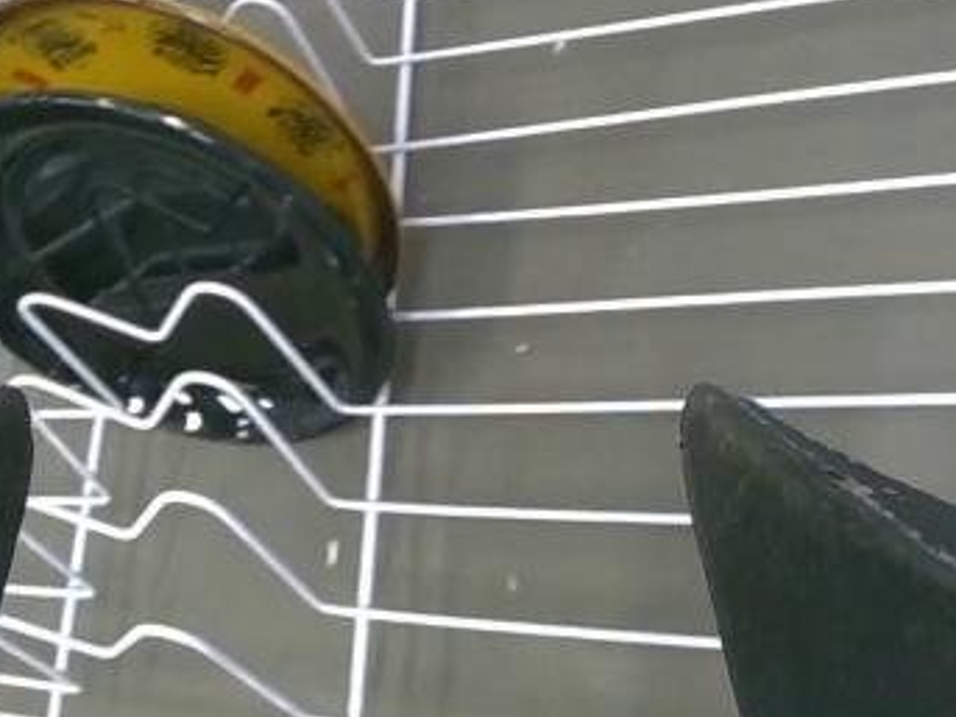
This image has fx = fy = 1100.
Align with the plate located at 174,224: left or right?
Left, that's it.
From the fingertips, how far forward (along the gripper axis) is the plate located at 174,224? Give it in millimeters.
121mm forward.
